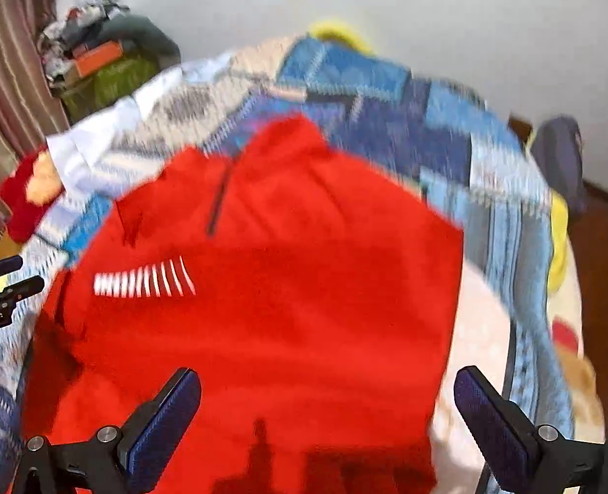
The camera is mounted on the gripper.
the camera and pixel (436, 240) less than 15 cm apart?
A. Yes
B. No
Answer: B. No
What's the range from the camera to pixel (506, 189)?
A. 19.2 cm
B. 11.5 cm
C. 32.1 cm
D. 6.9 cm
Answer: C. 32.1 cm
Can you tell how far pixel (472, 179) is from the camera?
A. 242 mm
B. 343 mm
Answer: B. 343 mm
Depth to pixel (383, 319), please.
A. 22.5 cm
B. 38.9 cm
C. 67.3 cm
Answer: A. 22.5 cm
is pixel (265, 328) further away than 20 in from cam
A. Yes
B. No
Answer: B. No
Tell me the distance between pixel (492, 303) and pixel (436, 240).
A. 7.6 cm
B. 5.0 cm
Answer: A. 7.6 cm
